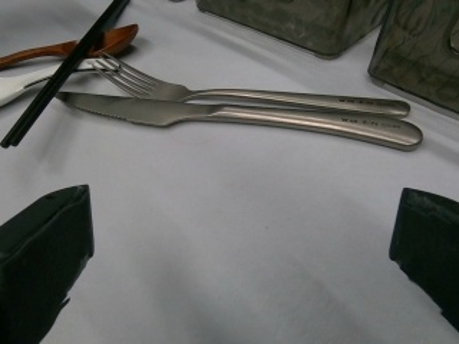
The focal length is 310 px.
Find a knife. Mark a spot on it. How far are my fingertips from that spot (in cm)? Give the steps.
Where the fingertips would meet: at (233, 190), depth ≈ 11.2 cm
Knife: at (387, 132), depth ≈ 15.7 cm
Forward = object depth - fingertip depth = 15.7 - 11.2 = 4.5 cm
Right of the fingertips ≈ 8.2 cm
Down from the fingertips ≈ -2.7 cm
Total distance = √(forward² + right² + down²) = √(4.5² + 8.2² + (-2.7)²) = 9.7 cm
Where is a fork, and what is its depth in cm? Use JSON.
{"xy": [134, 82], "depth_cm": 21.8}
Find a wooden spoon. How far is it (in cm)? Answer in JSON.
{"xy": [115, 39], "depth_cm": 23.9}
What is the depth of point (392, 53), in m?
0.173
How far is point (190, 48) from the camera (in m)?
0.245
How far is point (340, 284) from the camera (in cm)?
11.8
